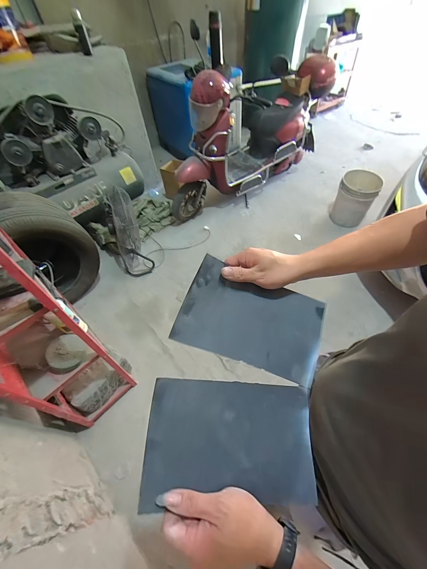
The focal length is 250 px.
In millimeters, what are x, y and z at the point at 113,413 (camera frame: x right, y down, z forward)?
(-521, 667, 1271)

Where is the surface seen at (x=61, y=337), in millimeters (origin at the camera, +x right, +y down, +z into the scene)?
(-637, 221, 1028)

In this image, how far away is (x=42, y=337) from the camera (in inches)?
41.93

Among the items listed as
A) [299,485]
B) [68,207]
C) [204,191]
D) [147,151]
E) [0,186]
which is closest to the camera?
[299,485]

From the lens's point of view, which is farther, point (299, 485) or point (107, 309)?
point (107, 309)

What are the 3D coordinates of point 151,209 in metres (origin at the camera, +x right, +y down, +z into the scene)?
(-0.537, -0.645, 2.120)

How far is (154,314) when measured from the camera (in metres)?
1.670

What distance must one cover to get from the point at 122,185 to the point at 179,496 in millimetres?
2042

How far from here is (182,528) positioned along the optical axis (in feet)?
0.877

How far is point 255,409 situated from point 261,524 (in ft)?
0.384

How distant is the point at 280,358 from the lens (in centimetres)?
36.4

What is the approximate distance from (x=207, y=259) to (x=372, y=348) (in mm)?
248

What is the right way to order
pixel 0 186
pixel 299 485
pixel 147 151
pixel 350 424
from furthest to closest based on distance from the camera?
pixel 147 151 → pixel 0 186 → pixel 299 485 → pixel 350 424

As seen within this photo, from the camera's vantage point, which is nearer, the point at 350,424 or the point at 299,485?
the point at 350,424

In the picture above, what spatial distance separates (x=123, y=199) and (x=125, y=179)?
1.231 ft

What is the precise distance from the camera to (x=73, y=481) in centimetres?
94.6

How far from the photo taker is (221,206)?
224.9 centimetres

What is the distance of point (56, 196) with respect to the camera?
171.7 centimetres

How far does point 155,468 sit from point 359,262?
400 millimetres

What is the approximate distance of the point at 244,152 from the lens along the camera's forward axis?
2205 millimetres

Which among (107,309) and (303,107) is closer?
(107,309)

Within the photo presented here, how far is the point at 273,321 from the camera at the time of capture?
0.384 meters

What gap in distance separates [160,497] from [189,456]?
0.049 meters
